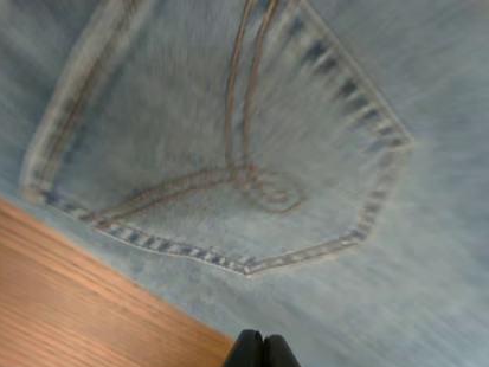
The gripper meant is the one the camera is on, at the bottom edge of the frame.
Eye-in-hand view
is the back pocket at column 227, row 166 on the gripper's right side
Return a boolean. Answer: false
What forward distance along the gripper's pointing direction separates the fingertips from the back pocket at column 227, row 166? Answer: 4.3 in
